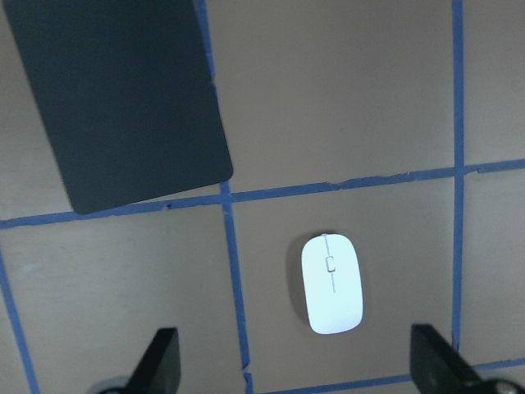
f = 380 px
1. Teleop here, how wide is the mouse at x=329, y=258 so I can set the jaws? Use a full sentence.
The width across the mouse at x=329, y=258 works out to 2.2 in.
